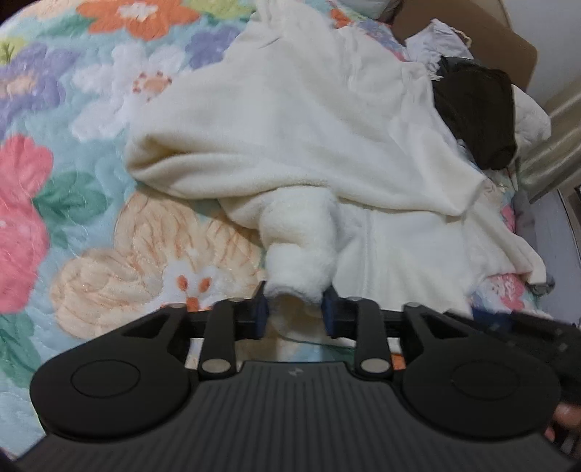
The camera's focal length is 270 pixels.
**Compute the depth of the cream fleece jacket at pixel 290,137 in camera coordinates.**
8.8 in

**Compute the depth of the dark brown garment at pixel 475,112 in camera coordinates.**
21.4 in

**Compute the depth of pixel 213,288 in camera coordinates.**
6.7 in

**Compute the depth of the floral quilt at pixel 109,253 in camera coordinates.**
5.7 in

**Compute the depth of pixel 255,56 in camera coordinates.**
10.4 in

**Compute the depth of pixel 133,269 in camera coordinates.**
5.9 in

